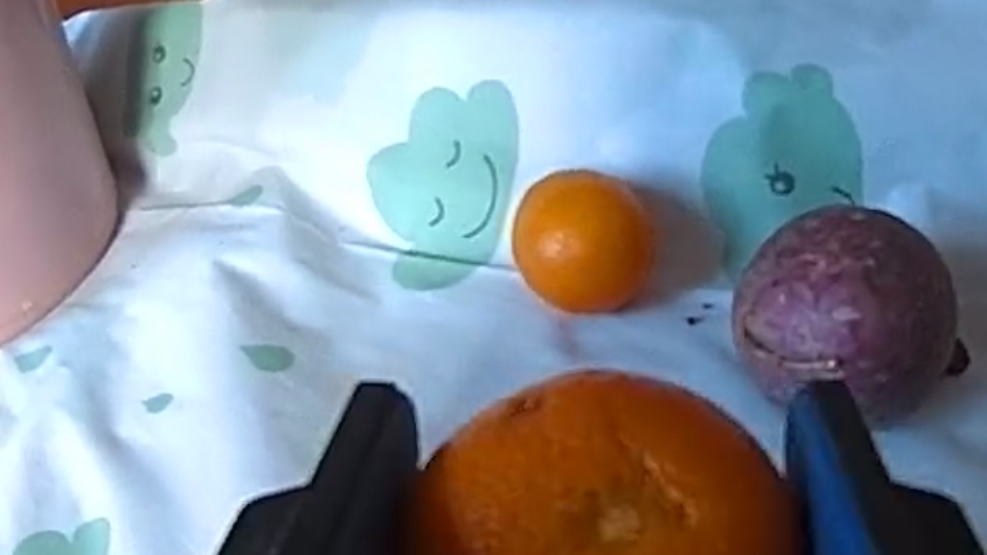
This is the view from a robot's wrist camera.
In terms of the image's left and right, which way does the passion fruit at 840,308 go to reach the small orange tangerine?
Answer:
left
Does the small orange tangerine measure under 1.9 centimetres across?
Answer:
no
